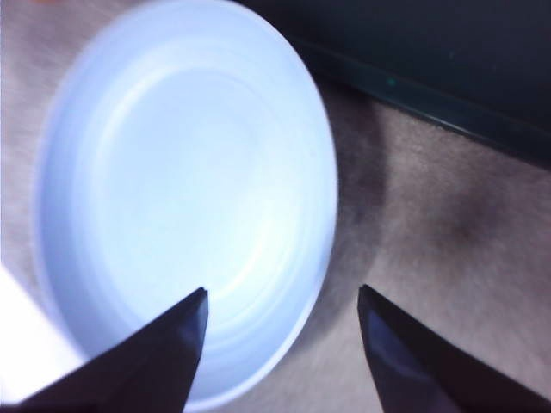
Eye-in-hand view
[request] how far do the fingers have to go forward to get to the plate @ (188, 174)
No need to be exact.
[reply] It's 0.10 m.
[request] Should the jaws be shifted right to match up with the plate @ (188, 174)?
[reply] no
